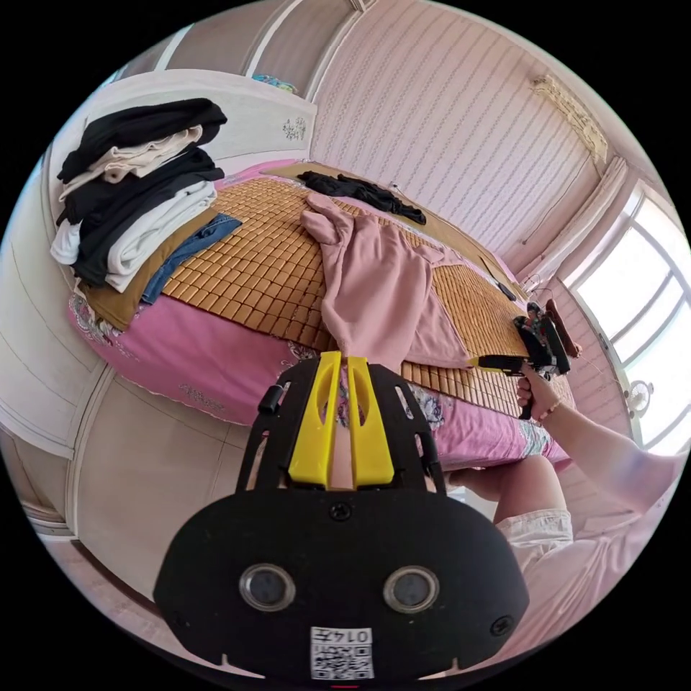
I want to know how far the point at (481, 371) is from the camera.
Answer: 0.477 m
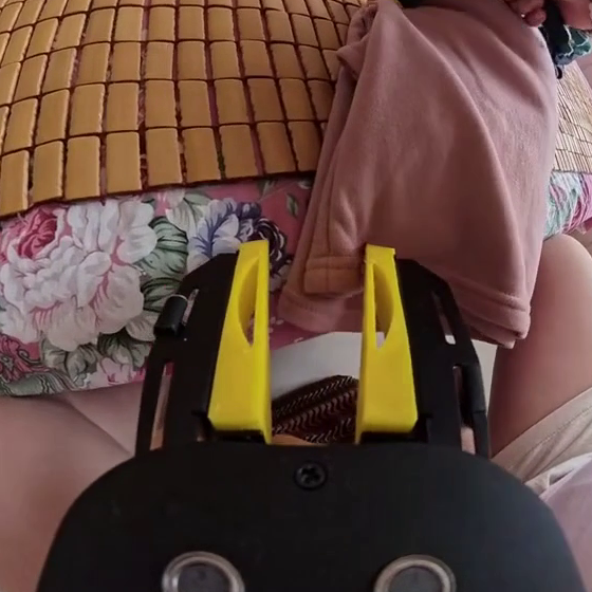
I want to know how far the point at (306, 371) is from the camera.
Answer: 0.728 m
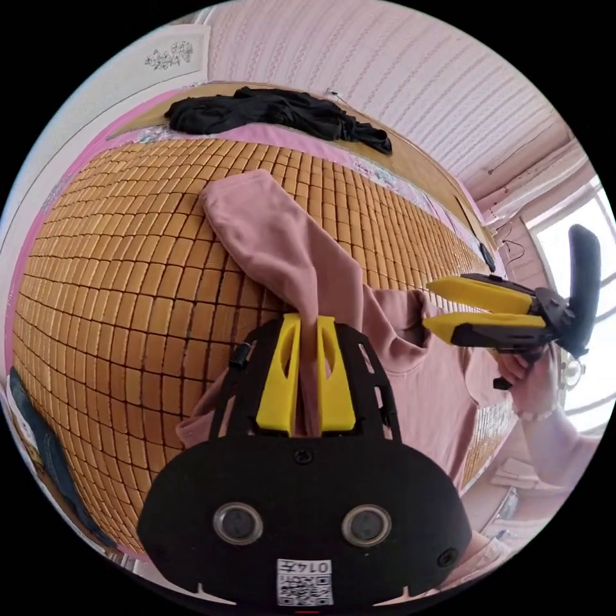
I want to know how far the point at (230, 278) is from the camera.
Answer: 0.184 m
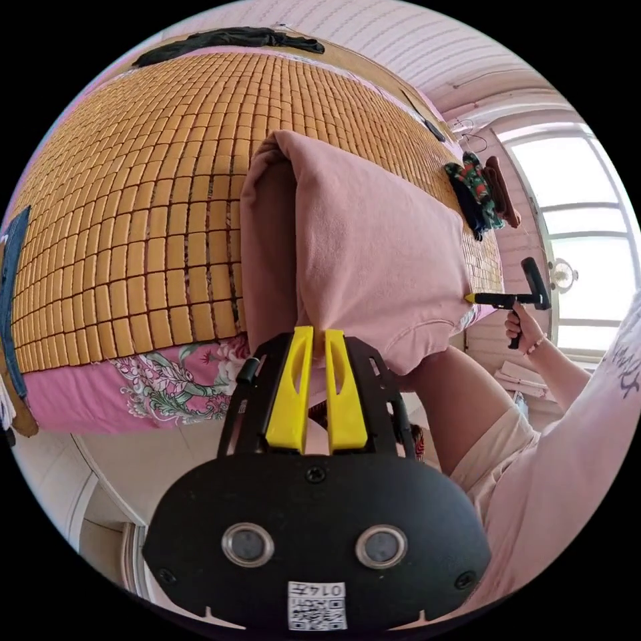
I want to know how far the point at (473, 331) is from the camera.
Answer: 1.608 m
